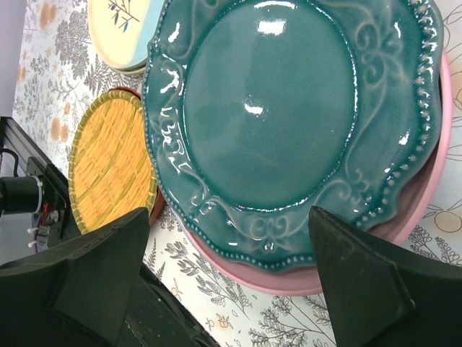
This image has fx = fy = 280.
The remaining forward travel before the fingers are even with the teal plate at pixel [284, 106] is 2in.
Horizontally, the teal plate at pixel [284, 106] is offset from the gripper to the right.
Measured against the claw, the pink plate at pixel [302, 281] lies right.
